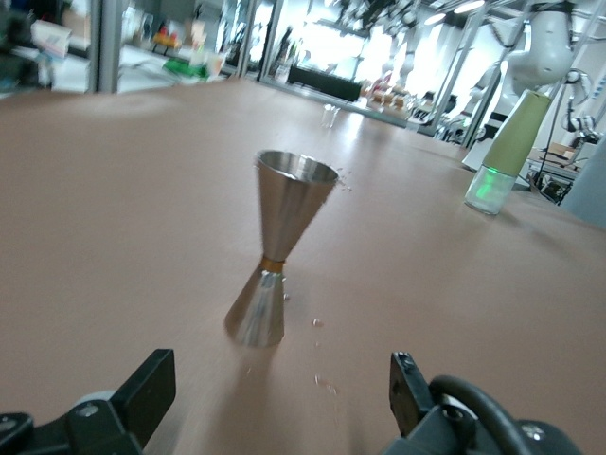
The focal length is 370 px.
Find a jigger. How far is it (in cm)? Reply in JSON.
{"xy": [295, 184], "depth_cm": 18.5}
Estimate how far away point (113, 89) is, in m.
0.669
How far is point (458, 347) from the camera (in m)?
0.299
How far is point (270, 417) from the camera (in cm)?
19.4
